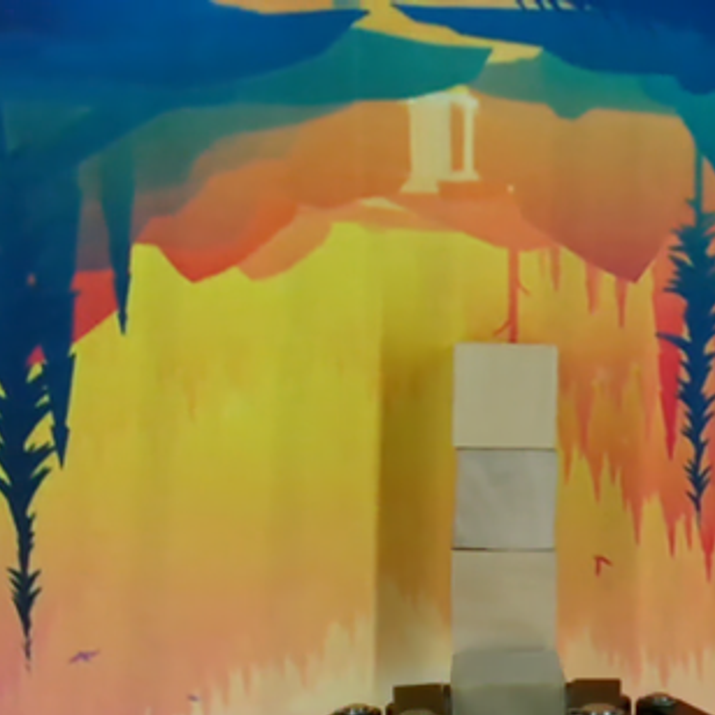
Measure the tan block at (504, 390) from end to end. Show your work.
Physical span ≈ 2.9 cm
Endpoints: (504, 344), (504, 446)
Span in pixels = 446 − 344 = 102 px
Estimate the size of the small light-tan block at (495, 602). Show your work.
Physical span ≈ 2.9 cm
Endpoints: (451, 602), (555, 602)
Span in pixels = 555 − 451 = 104 px
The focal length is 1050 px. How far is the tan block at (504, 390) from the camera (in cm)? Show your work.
Depth = focal length × physical span / span in pixels = 1050 × 2.9 / 102 = 29.9 cm
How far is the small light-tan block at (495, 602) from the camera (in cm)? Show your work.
Depth = focal length × physical span / span in pixels = 1050 × 2.9 / 104 = 29.3 cm
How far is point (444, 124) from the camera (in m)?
0.315
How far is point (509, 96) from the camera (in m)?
0.317
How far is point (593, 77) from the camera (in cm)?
31.8
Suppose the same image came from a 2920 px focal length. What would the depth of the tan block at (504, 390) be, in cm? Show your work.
Depth = focal length × physical span / span in pixels = 2920 × 2.9 / 102 = 83.0 cm
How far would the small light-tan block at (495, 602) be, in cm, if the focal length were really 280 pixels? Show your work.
Depth = focal length × physical span / span in pixels = 280 × 2.9 / 104 = 7.8 cm
